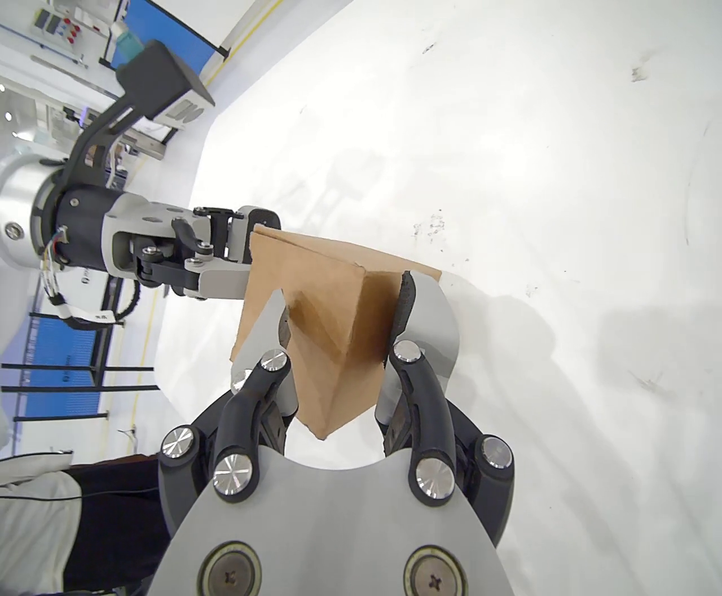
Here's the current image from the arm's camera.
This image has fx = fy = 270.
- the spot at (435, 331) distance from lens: 90 mm
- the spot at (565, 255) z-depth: 145 mm
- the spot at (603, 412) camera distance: 123 mm
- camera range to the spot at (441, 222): 198 mm
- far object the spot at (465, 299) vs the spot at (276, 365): the spot at (465, 299)
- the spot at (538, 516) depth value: 131 mm
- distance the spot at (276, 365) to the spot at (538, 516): 161 mm
